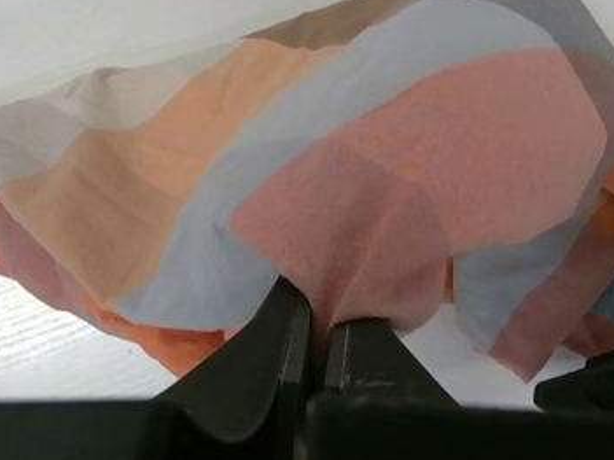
(1) How far is pixel x=578, y=350 from me, looking through this camera in cm? Roughly is fine. Tell me briefly.
Solution: From the lens, pixel x=578, y=350 is about 39 cm away.
(2) depth check: pixel x=111, y=174 vs pixel x=209, y=375, which is farther
Tell me briefly.
Solution: Of the pair pixel x=111, y=174 and pixel x=209, y=375, the one farther out is pixel x=111, y=174.
(3) Is the camera more than 60 cm away from pixel x=550, y=334? Answer yes or no.
Solution: no
